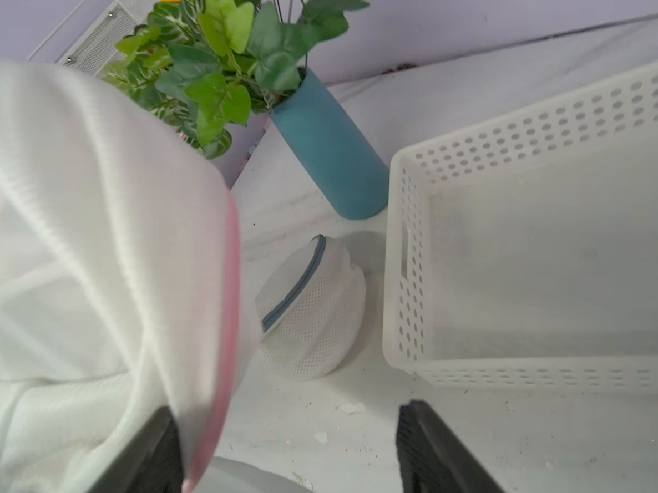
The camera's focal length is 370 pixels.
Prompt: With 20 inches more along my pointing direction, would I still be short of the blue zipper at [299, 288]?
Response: Nope

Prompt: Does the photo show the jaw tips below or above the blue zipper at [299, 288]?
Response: The jaw tips appear below the blue zipper at [299, 288] in the photo.

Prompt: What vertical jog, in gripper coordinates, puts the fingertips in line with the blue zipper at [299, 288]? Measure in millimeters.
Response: The gripper should go 175 millimeters down.

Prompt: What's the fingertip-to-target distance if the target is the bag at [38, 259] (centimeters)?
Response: The bag at [38, 259] is 7.8 centimeters away.

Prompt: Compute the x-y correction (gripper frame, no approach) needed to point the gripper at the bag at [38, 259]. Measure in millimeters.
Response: It's 68 millimeters to the left and 32 millimeters up in the gripper's frame.

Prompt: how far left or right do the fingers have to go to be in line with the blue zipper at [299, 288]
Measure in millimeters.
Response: Roughly 10 millimeters to the right.

